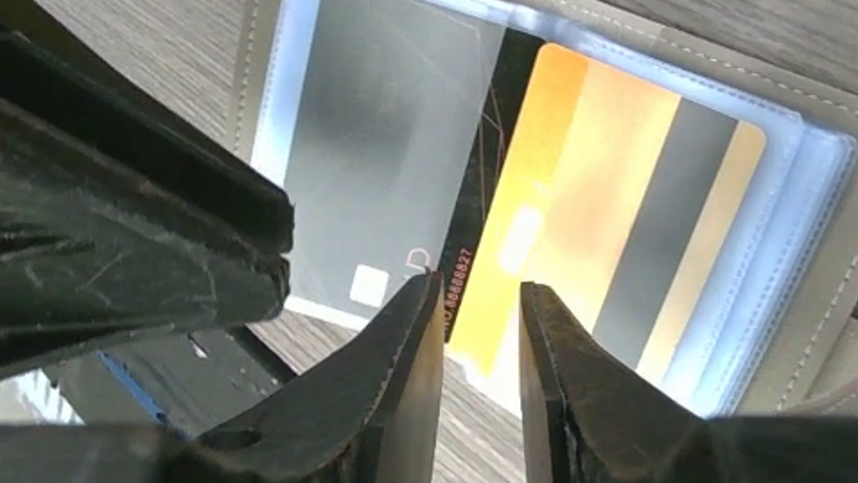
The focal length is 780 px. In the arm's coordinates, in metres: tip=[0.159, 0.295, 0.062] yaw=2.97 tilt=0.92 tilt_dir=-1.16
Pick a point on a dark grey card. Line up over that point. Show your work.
Dark grey card: pixel (376, 146)
Spot straight below the gripper: (575, 262)
Gap right in the picture: about -0.048 m
Gap up in the picture: about 0.026 m
Picture right, in the arm's axes = (cos(yaw), sin(yaw)) = (cos(2.97), sin(2.97)) = (-0.985, 0.171)
Picture up, in the arm's axes = (-sin(yaw), cos(yaw)) = (-0.171, -0.985)
Move = gap right * picture right + gap up * picture up = -0.048 * (-0.985, 0.171) + 0.026 * (-0.171, -0.985) = (0.043, -0.034) m
Goal = tip + move = (0.159, 0.295) + (0.043, -0.034) = (0.202, 0.261) m
Distance to move = sqrt(0.043^2 + (-0.034)^2) = 0.055 m
Already lined up (within 0.02 m)? 0.055 >= 0.02, so no
